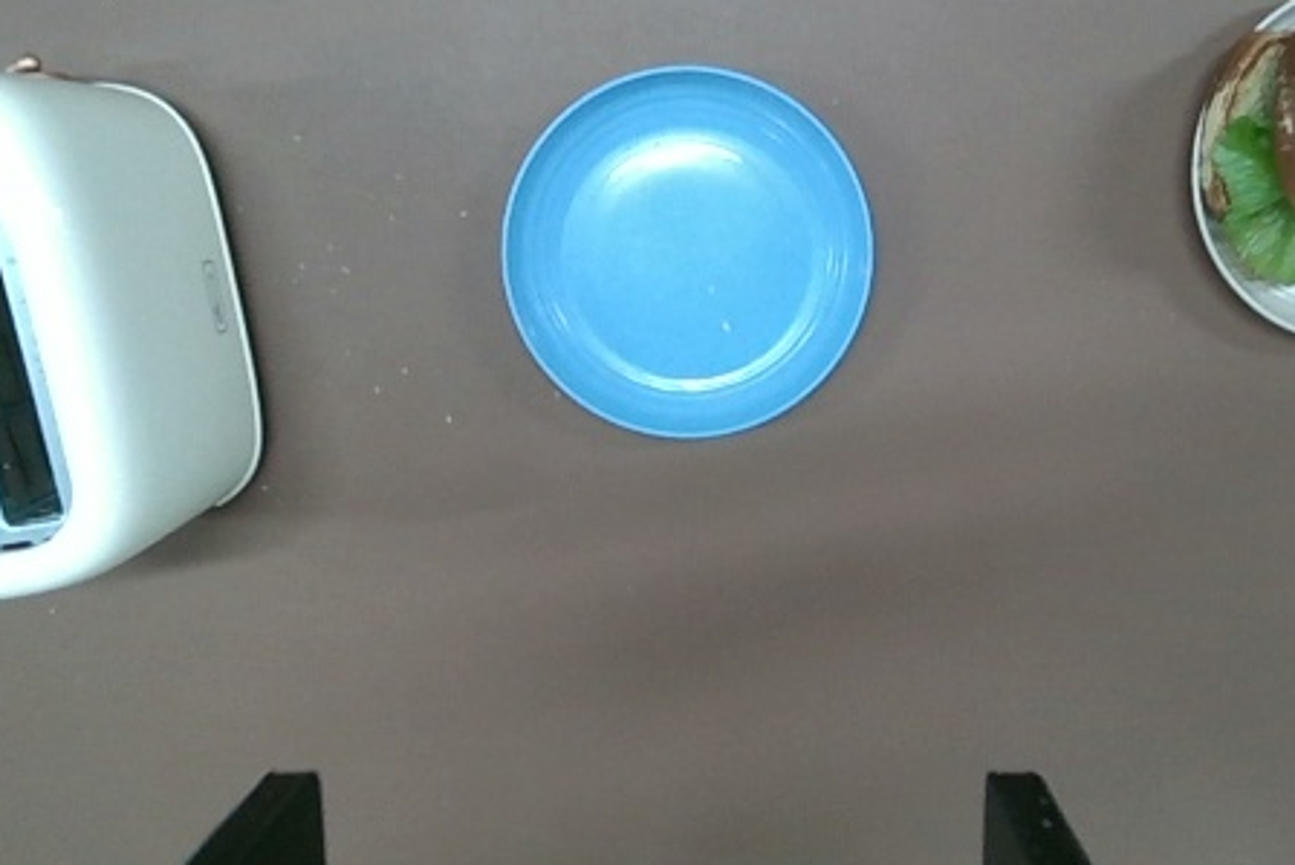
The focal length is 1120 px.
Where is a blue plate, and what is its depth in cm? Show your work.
Pixel: (683, 229)
Edge pixels: (687, 67), (687, 435)
Size in the image = 435 - 67 = 368 px
True size ≈ 19.8 cm
Depth = focal length × true size / size in the image = 1120 × 19.8 / 368 = 60.3 cm
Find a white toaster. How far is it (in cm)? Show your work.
Pixel: (30, 380)
Edge pixels: (27, 73), (27, 591)
Size in the image = 591 - 73 = 518 px
True size ≈ 21.9 cm
Depth = focal length × true size / size in the image = 1120 × 21.9 / 518 = 47.4 cm
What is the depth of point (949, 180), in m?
0.62
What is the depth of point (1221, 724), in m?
0.69
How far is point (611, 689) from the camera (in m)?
0.67
